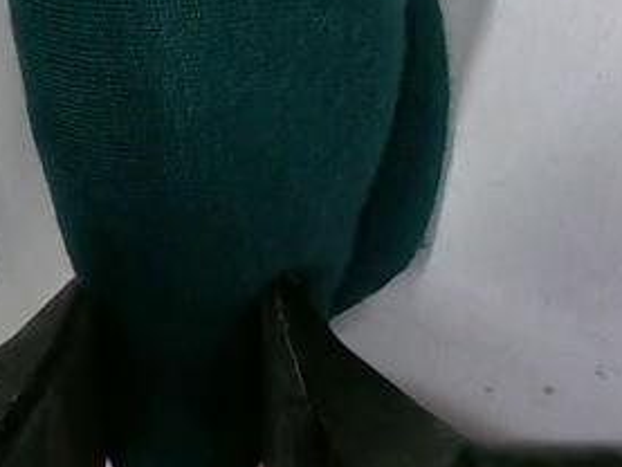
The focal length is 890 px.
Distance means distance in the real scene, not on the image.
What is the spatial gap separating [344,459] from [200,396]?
2.51 inches

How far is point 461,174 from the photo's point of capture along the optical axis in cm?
13.8

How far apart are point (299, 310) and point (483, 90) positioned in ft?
0.137

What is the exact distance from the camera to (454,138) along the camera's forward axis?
136 mm

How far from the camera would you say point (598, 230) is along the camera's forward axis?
133 mm

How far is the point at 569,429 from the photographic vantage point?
0.152m

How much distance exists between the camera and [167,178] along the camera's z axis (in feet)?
0.380

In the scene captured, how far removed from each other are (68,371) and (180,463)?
0.143ft

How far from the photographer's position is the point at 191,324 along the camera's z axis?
128 mm

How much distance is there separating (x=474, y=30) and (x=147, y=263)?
5.7 cm

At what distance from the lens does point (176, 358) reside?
0.130 metres

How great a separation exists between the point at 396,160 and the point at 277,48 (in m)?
0.033

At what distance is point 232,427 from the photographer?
137 millimetres

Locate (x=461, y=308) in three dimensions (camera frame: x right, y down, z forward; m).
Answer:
(0.024, 0.012, 0.150)

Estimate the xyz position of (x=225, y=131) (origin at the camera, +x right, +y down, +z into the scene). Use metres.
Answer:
(-0.011, -0.013, 0.114)

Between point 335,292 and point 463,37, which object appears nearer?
point 463,37

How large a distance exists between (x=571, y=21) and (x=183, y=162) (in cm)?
5.5

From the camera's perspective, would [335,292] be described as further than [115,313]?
Yes

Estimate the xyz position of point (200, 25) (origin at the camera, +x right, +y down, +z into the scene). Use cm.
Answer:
(-1.3, -2.5, 10.5)

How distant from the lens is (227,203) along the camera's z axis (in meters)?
0.120
